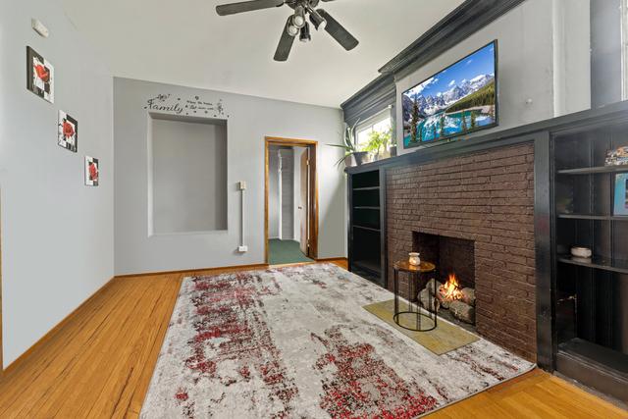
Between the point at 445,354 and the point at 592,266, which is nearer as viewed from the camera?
the point at 592,266

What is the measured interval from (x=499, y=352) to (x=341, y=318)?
1142 mm

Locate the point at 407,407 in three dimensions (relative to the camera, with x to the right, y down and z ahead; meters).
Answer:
(0.46, 0.98, 1.28)

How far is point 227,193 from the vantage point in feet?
13.8

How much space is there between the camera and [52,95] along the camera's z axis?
2.14m

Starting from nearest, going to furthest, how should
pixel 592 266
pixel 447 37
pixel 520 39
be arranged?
pixel 592 266 < pixel 520 39 < pixel 447 37

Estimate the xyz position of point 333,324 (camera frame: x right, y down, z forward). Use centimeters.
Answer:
(16, 96, 218)

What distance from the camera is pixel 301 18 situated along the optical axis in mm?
1846

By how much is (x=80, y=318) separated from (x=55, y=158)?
57.1 inches

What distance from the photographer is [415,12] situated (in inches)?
95.3

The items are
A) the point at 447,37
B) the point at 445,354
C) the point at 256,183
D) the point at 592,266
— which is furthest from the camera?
the point at 256,183

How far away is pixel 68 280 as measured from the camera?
91.8 inches

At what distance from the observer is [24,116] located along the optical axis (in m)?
1.82

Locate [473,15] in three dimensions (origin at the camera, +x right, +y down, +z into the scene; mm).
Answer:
(1430, -1742, 2322)

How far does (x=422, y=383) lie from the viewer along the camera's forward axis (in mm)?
1454

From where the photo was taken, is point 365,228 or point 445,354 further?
point 365,228

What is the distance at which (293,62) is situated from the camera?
10.7ft

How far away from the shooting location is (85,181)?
2.75 m

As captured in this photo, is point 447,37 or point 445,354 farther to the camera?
point 447,37

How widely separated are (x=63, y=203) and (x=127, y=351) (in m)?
1.46

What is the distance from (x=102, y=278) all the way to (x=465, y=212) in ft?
13.3

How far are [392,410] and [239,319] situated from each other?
1460 millimetres

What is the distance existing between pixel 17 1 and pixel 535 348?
4119mm
